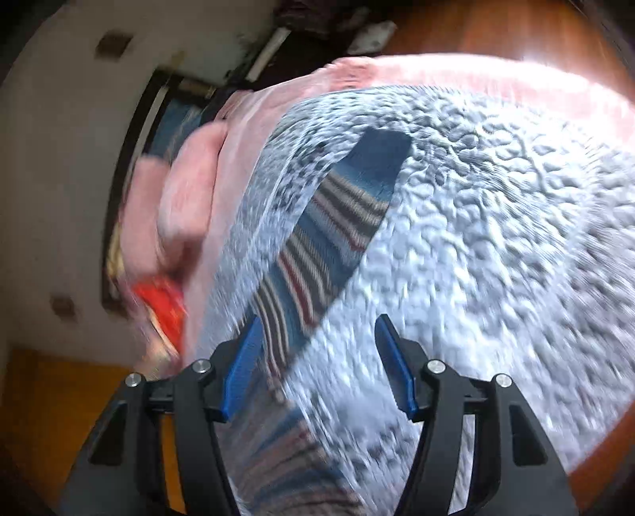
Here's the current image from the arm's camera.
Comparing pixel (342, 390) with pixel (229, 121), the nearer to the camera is pixel (342, 390).
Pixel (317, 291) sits 322 millimetres from the camera.
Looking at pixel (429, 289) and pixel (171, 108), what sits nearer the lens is pixel (429, 289).
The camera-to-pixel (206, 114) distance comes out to 1118 millimetres.
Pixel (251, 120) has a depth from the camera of 710 millimetres.
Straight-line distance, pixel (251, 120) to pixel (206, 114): 689 millimetres.
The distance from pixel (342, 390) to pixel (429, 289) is 154 millimetres.
